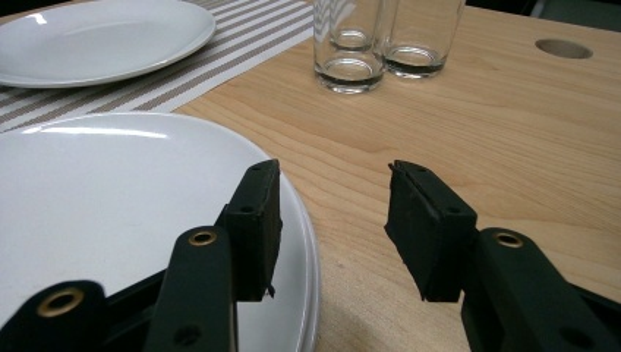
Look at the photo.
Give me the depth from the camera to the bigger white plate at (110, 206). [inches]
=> 6.3 in.
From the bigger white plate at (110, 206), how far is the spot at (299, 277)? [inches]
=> 4.3 in.
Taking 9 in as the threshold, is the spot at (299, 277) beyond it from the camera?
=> No.
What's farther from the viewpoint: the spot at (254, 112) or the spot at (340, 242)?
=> The spot at (254, 112).
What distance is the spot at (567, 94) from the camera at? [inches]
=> 9.9 in.
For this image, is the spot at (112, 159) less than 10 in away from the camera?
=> Yes.
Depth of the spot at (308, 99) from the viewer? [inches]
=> 9.6 in.
